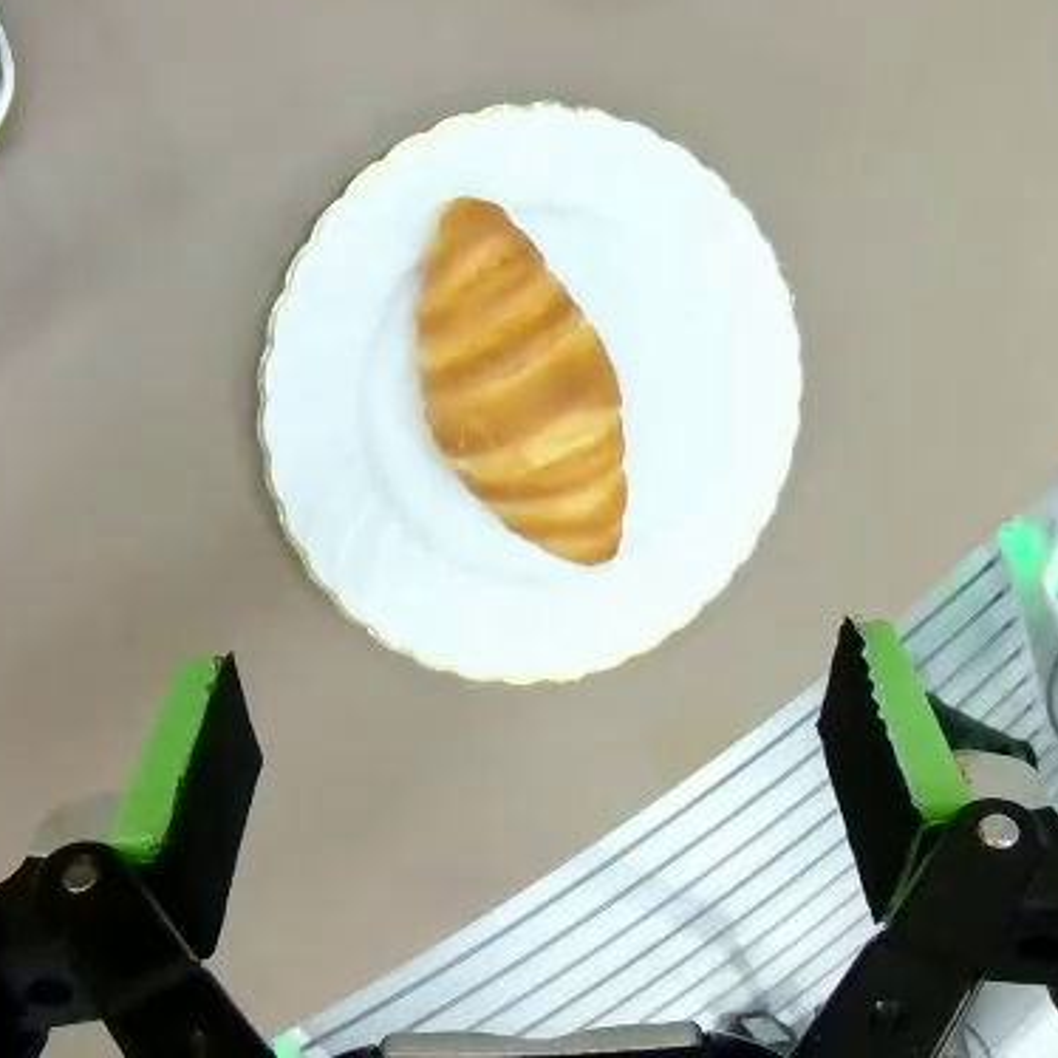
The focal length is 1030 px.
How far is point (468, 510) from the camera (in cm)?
38.9
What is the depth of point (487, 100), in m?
0.38
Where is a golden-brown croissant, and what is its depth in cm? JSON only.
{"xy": [521, 383], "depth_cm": 36.0}
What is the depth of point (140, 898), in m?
0.09
